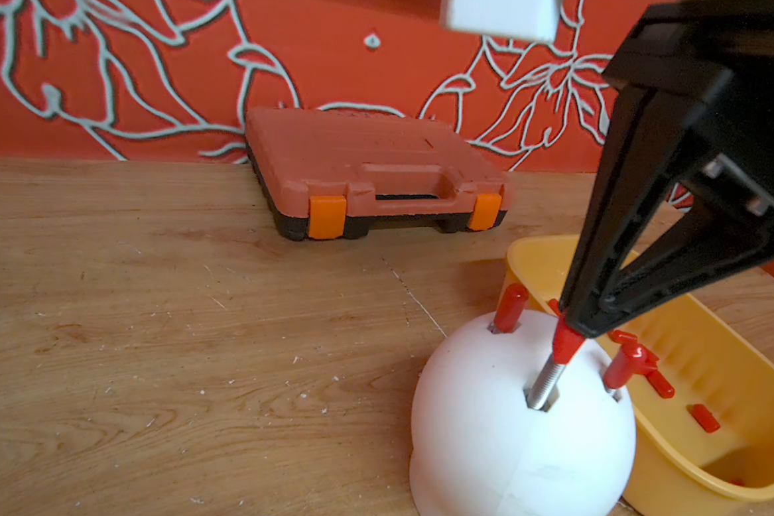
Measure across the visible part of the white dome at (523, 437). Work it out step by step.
Actual span ≈ 10.6 cm
Edge pixels: (418, 382), (624, 491)
Span in pixels = √((624 − 418)² + (491 − 382)²) = 233 px
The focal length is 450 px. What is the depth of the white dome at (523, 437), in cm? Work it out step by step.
Distance from the camera = focal length × actual span / span in pixels = 450 × 10.6 / 233 = 20.5 cm
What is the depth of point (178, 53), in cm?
45.4
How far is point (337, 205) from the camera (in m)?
0.412
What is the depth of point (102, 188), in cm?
42.0
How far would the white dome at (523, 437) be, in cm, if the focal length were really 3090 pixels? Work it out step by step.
Distance from the camera = focal length × actual span / span in pixels = 3090 × 10.6 / 233 = 140.6 cm
